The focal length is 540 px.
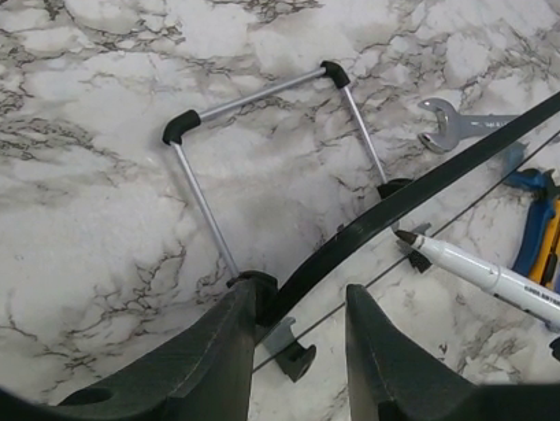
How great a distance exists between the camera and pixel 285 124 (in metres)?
0.371

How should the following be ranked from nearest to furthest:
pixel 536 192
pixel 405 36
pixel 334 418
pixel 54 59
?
1. pixel 54 59
2. pixel 334 418
3. pixel 405 36
4. pixel 536 192

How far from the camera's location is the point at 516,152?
51.3cm

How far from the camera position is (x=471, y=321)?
1.454 feet

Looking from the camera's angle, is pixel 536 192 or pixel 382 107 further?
pixel 536 192

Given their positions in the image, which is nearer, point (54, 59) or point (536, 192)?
point (54, 59)

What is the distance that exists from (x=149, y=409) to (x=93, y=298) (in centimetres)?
23.6

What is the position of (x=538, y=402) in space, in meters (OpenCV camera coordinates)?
(0.016, 0.012, 0.032)

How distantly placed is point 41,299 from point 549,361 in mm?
453

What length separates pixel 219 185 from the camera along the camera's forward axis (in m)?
0.336

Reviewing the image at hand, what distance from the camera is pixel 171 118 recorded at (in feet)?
1.071

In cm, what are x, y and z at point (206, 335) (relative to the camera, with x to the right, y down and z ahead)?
(-1.4, 2.4, 10.5)

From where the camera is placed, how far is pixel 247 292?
141 millimetres

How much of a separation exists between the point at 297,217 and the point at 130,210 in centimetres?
11.2

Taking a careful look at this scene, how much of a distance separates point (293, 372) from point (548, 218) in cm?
32.3

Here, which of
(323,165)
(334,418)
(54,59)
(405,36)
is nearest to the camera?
(54,59)

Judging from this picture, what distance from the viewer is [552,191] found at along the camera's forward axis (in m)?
0.509

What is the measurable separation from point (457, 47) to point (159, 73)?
0.298m

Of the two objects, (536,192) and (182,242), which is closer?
(182,242)

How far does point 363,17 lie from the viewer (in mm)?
430

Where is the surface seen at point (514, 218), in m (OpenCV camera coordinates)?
(0.225, 0.008, 0.500)

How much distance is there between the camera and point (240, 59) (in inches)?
14.13

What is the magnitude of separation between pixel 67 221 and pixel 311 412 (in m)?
0.190
